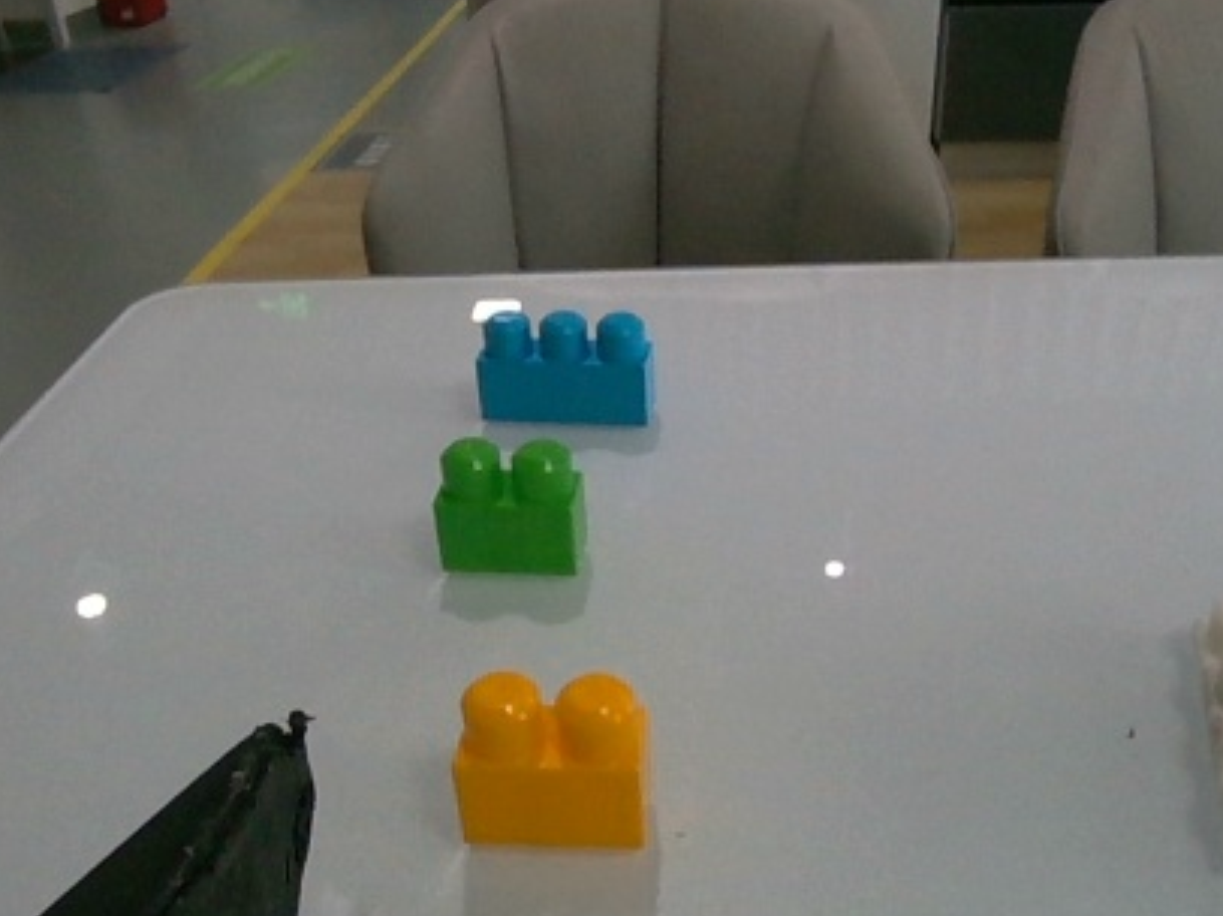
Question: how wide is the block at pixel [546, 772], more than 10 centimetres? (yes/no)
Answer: no

